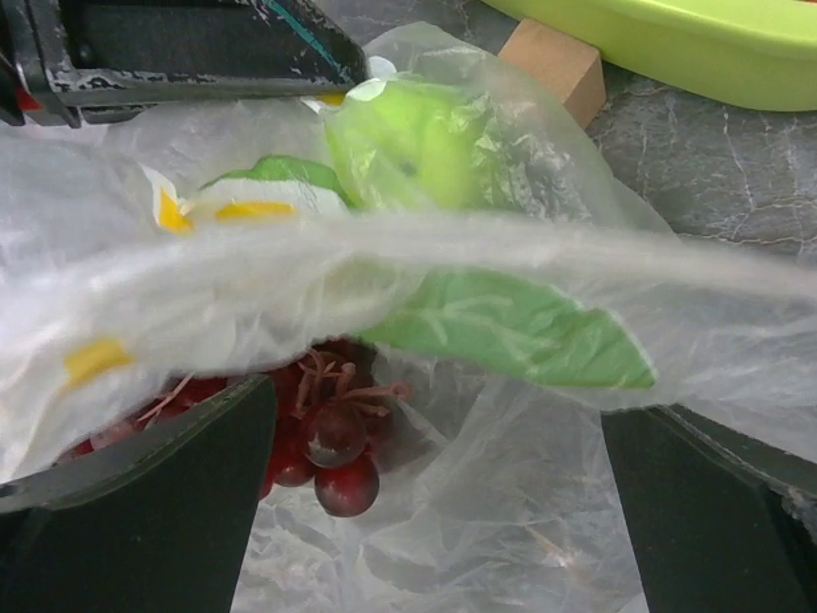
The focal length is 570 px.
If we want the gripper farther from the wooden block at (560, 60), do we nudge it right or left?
left
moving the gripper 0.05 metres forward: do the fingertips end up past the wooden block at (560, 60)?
no
